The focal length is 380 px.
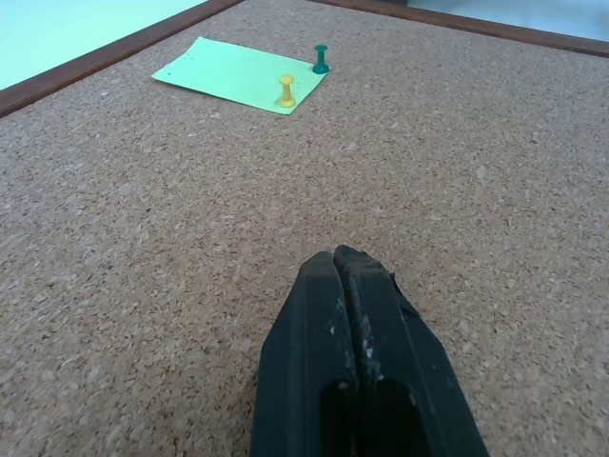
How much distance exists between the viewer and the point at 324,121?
0.162m

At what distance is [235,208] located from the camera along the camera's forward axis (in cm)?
12.5

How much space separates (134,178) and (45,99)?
8.2cm

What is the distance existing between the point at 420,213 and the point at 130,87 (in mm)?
151

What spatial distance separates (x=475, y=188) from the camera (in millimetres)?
134

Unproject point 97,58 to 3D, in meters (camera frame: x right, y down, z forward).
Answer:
(-0.113, -0.094, 0.199)

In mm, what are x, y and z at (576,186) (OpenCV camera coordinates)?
(100, -17, 136)

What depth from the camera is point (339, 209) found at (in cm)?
12.6

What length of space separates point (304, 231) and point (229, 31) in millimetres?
174

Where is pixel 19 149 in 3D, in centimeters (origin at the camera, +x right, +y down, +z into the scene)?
(-11.4, -3.3, 14.5)

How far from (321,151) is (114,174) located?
0.256ft

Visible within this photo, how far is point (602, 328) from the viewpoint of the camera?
98mm

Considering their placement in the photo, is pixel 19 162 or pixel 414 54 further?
pixel 414 54

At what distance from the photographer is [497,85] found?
0.615 ft

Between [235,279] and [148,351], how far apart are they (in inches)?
1.13

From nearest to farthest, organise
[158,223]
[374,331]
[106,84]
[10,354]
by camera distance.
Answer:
[374,331] < [10,354] < [158,223] < [106,84]

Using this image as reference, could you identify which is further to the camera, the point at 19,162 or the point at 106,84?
the point at 106,84

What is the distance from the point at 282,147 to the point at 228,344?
8.4cm

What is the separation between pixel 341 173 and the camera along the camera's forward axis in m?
0.138

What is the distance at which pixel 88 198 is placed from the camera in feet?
0.418

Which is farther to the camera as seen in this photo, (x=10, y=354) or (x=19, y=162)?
(x=19, y=162)

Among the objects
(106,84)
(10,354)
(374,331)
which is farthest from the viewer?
(106,84)

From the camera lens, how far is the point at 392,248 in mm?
115
